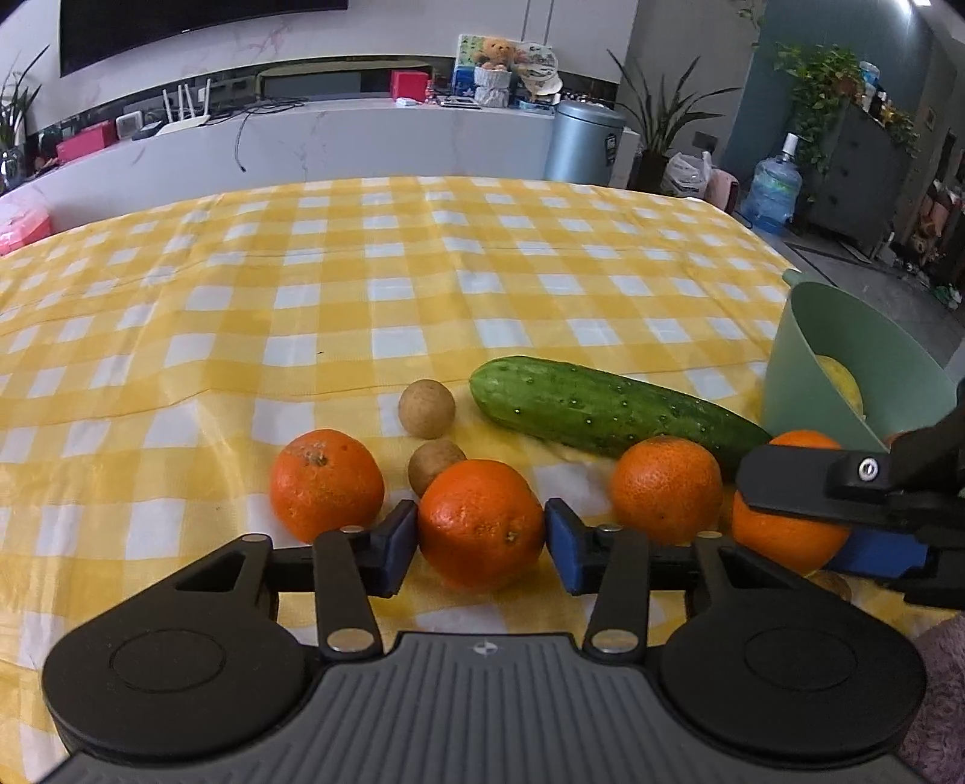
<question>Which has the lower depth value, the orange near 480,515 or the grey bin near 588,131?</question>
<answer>The orange is closest.</answer>
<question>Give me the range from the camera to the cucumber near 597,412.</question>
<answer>18.9 cm.</answer>
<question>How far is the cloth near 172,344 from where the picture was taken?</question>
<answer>About 21.9 cm.</answer>
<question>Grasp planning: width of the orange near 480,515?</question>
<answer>That'd be about 3.9 cm.</answer>
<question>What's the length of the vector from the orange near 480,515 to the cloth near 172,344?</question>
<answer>That's roughly 21.5 cm.</answer>
